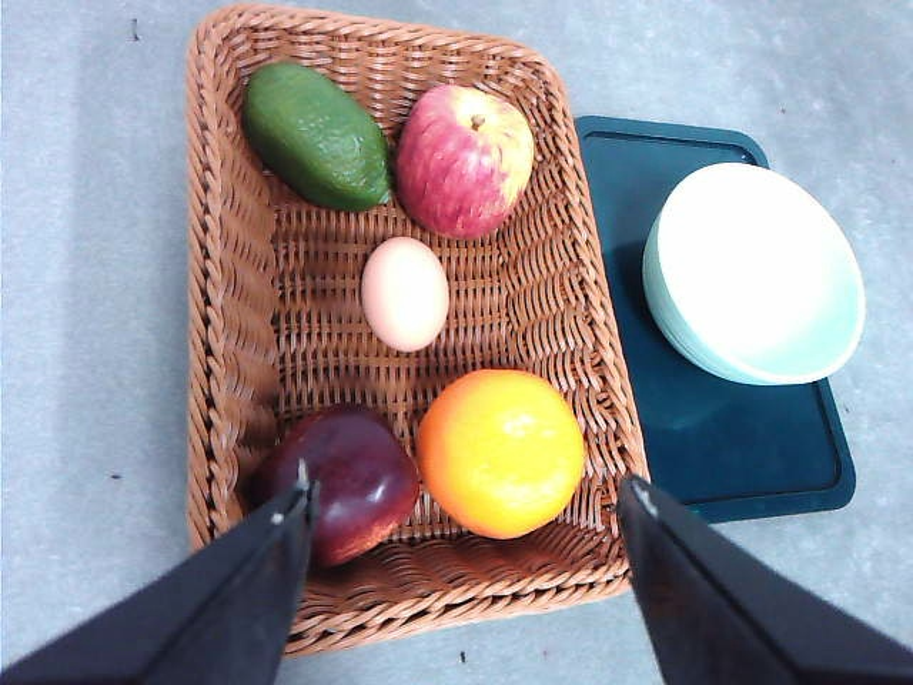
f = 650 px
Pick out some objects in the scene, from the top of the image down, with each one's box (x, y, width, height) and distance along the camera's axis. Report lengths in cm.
- brown wicker basket: [187, 6, 459, 648], 32.8 cm
- green avocado: [243, 63, 148, 148], 31.1 cm
- red apple: [397, 86, 137, 152], 31.2 cm
- dark blue tray: [576, 117, 279, 404], 39.7 cm
- white bowl: [643, 163, 221, 222], 42.9 cm
- egg: [361, 237, 88, 115], 31.4 cm
- orange fruit: [417, 370, 168, 169], 27.9 cm
- red apple: [250, 407, 169, 160], 25.9 cm

